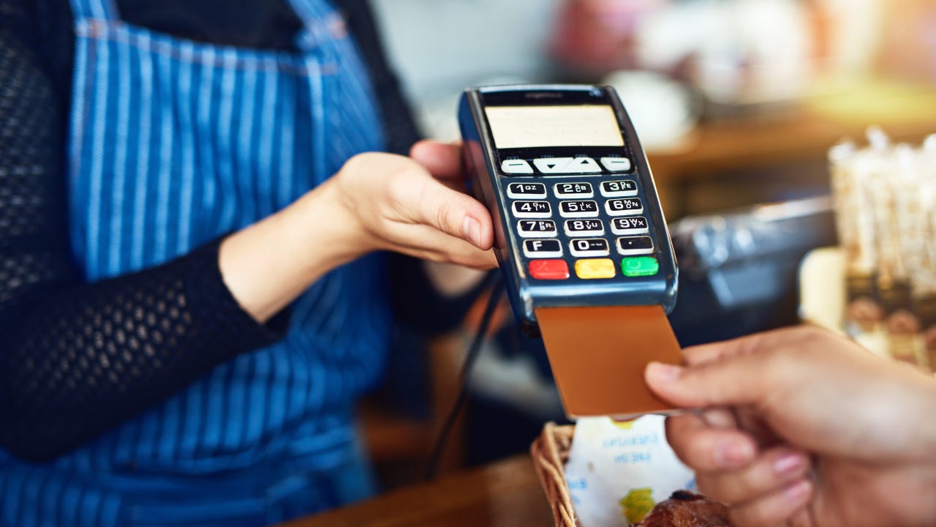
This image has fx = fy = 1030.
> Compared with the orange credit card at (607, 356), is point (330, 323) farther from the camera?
Yep.
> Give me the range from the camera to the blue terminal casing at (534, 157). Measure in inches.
21.5in.
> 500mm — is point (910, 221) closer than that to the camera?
Nope.
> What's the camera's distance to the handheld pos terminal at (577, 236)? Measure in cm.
51.3cm.
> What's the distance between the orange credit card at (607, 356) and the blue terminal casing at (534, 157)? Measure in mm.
135mm.
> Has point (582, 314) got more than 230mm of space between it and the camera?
Yep.
